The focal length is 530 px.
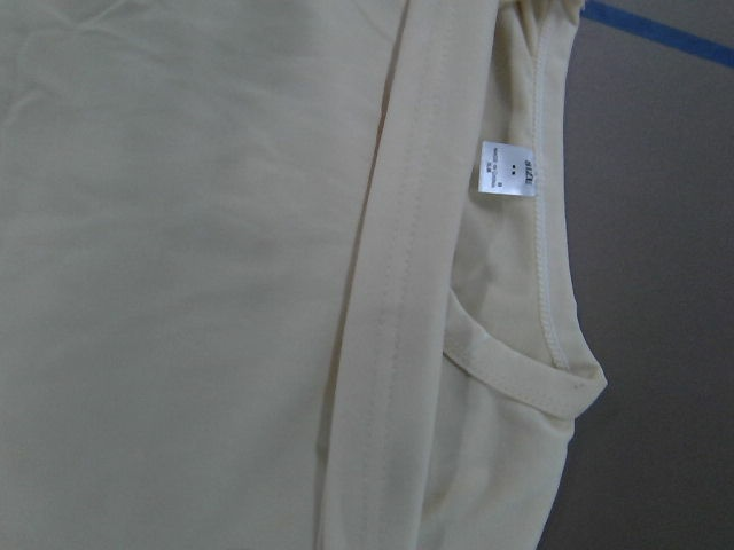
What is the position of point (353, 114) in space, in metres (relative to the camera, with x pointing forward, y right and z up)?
(0.209, -0.006, 0.063)

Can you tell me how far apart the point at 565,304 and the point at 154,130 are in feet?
0.574

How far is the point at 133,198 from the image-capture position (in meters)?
0.191

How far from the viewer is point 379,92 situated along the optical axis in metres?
0.212

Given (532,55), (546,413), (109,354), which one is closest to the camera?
(109,354)

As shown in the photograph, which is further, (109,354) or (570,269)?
(570,269)

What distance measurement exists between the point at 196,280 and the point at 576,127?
172mm

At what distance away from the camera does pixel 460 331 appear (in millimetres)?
208

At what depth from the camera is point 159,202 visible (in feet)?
0.630

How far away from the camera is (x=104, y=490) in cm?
17.8

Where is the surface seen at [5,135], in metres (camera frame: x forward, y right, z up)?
(0.188, -0.129, 0.049)

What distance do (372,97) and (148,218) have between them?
9.7 centimetres

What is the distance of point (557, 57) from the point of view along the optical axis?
0.230 meters

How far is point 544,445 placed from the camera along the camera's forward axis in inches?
8.05

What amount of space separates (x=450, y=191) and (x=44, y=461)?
172 millimetres

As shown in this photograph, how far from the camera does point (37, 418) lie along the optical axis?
0.177 m

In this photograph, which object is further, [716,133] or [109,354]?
[716,133]

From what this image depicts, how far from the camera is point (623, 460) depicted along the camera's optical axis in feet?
0.710

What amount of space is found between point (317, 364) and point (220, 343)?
0.117 feet

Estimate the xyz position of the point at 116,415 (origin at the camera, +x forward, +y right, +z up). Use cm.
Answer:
(18.1, -8.6, -4.9)

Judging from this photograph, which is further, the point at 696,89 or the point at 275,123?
the point at 696,89

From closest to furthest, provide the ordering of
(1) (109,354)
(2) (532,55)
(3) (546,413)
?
(1) (109,354), (3) (546,413), (2) (532,55)

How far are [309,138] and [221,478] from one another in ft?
0.421
